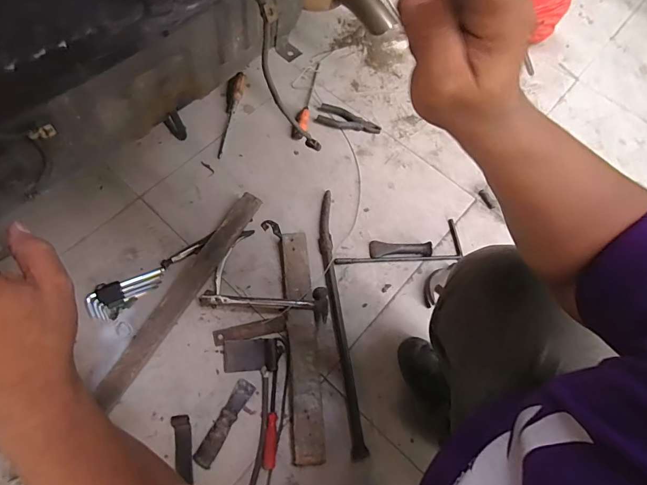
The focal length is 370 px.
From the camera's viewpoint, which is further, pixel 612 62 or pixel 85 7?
pixel 612 62

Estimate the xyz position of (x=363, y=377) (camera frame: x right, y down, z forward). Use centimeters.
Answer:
(7.6, 27.4, 76.3)

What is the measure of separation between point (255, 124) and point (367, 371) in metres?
0.67

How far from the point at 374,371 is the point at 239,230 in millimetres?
416

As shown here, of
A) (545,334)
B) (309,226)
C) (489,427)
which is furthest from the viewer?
(309,226)

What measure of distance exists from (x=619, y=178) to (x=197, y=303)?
2.260 ft

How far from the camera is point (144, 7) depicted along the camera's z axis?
23.3 centimetres

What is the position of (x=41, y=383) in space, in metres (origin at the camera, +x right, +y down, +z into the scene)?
(-0.176, 0.088, 0.213)

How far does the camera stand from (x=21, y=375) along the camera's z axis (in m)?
0.20

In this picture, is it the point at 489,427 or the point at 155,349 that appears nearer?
the point at 489,427

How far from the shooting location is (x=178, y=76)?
0.47 m

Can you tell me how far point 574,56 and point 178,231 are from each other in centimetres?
131.8

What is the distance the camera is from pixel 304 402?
0.69 m

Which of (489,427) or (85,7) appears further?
(489,427)

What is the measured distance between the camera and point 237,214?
2.693 ft

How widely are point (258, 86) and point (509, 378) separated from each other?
0.90 meters

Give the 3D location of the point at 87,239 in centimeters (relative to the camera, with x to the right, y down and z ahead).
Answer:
(-52.4, -0.7, 76.7)

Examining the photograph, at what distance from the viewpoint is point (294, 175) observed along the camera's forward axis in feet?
3.08

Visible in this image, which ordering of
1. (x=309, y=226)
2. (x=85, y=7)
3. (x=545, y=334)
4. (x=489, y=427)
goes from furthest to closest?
(x=309, y=226) > (x=545, y=334) > (x=489, y=427) > (x=85, y=7)

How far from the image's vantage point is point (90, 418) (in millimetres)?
232

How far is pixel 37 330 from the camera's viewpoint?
0.21 metres

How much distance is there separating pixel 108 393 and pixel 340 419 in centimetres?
44.7

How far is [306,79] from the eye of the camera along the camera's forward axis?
106.6cm
